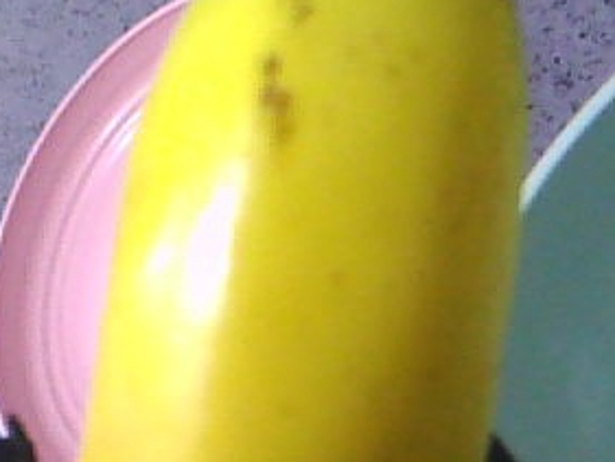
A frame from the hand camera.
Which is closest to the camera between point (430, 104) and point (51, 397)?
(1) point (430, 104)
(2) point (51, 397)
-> (1)
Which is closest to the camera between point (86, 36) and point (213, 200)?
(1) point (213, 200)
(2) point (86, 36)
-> (1)
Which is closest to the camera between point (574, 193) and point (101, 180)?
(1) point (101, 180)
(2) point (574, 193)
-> (2)
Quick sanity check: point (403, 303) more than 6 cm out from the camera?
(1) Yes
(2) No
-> (1)
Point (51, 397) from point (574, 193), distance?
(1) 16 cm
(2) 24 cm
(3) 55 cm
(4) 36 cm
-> (2)
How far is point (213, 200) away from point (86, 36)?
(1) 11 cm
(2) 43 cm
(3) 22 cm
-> (2)
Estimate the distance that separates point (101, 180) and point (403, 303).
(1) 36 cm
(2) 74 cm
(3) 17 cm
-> (1)
